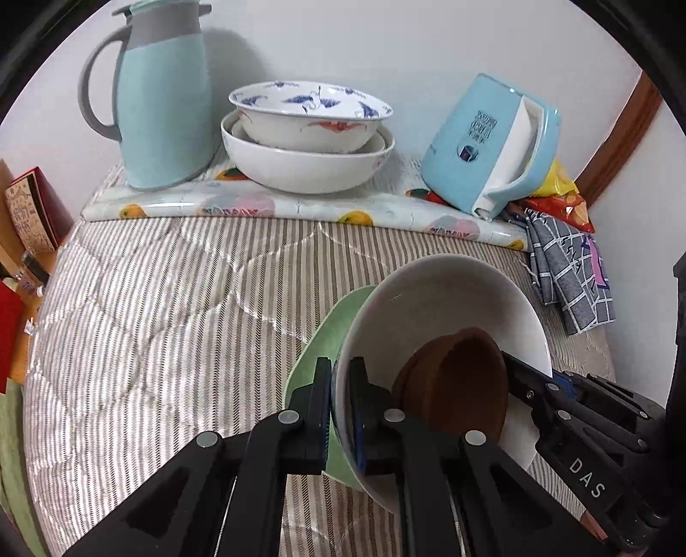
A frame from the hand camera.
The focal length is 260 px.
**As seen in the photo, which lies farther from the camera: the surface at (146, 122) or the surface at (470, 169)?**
surface at (470, 169)

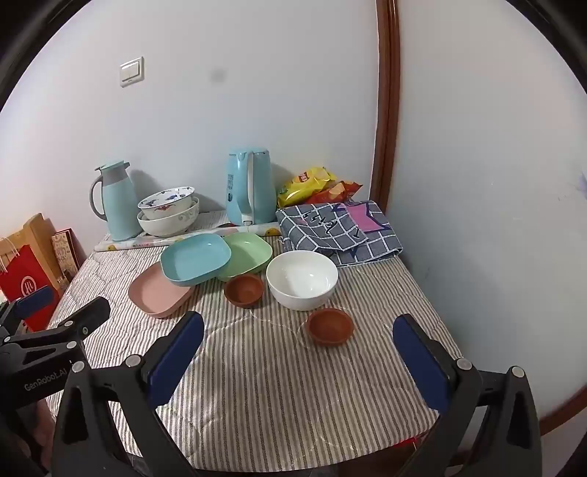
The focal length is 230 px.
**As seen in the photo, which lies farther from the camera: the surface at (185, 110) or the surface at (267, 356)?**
surface at (185, 110)

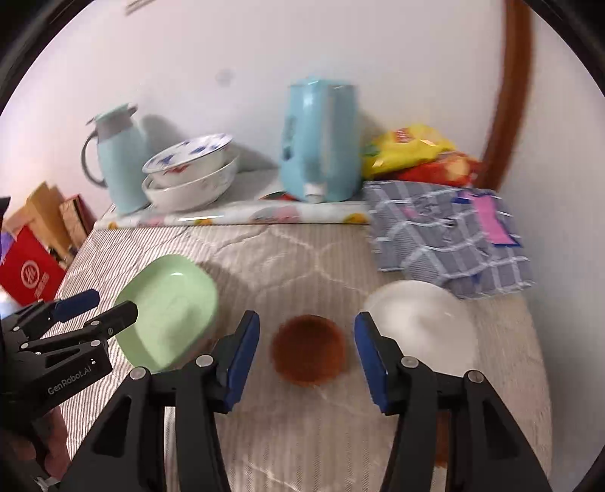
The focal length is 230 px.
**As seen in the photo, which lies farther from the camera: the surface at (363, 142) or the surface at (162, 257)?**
surface at (363, 142)

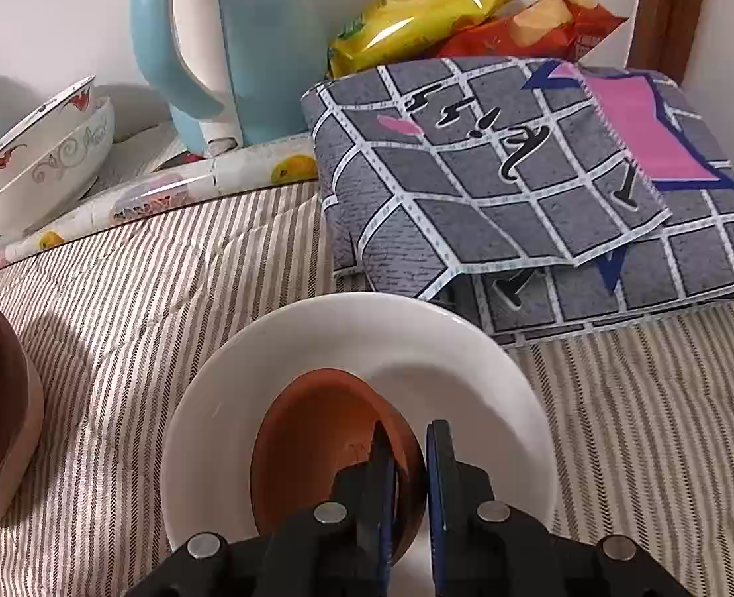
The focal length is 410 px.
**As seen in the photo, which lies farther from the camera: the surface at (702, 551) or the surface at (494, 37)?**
surface at (494, 37)

